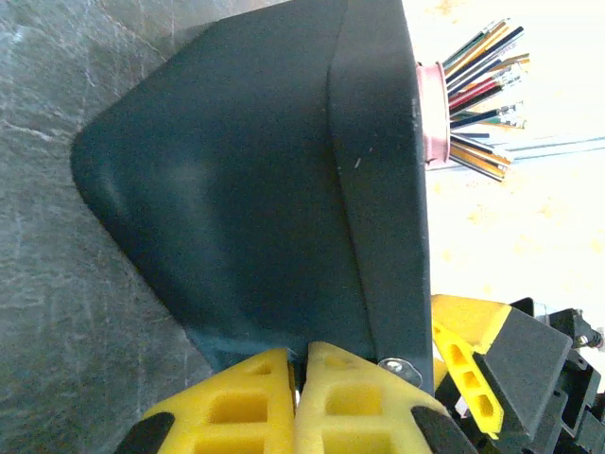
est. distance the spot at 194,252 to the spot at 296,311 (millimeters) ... 29
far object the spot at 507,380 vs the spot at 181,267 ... spot at 507,380
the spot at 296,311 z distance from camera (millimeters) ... 95
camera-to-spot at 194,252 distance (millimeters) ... 87
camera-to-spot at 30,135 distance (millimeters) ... 74
